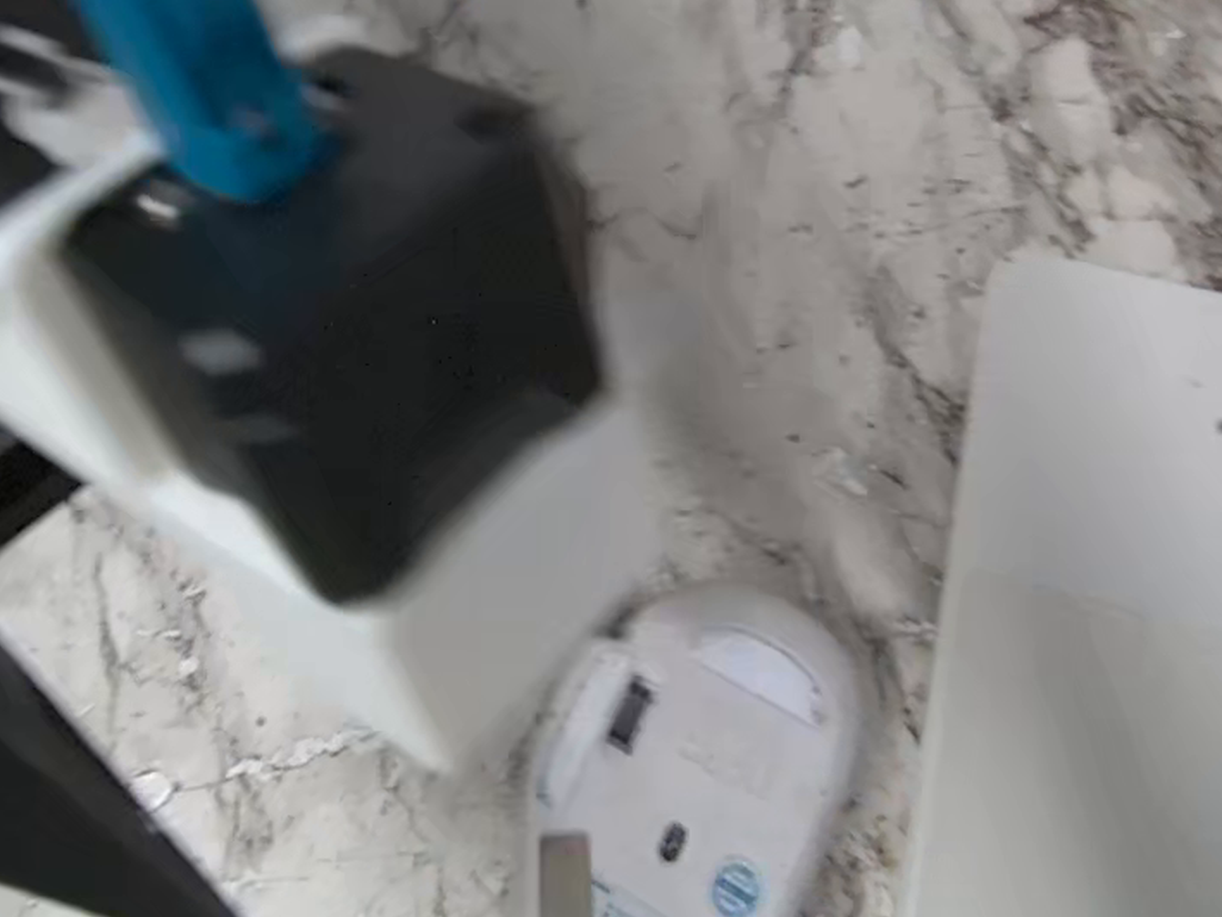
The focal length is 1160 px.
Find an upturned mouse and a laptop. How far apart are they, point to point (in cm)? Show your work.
Upturned mouse: pixel (729, 752), depth ≈ 25.2 cm
Laptop: pixel (1117, 692), depth ≈ 27.3 cm
Offset in the image plane ≈ 9.5 cm
Depth offset = 27.3 − 25.2 = 2.1 cm
Straight-line distance = √(offset in the image plane² + depth offset²) = √(9.5² + 2.1²) = 9.7 cm
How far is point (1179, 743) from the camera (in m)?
0.268
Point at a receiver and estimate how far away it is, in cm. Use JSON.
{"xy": [566, 890], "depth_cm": 9.9}
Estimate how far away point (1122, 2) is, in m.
0.349
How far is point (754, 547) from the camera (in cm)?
29.7
